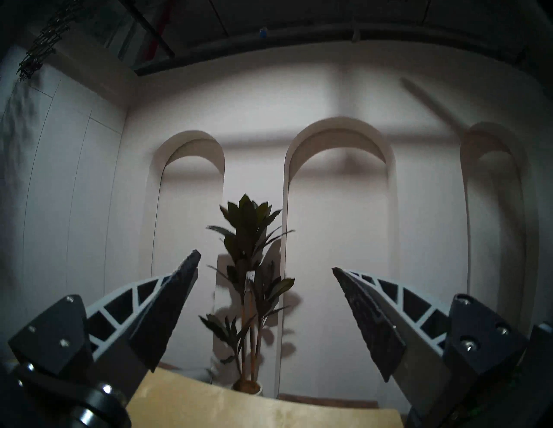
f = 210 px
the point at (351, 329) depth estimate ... 5 ft
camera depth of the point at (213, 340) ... 5 ft
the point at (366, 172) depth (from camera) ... 5 ft
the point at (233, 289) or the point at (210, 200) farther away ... the point at (210, 200)
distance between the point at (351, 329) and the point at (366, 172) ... 4 ft
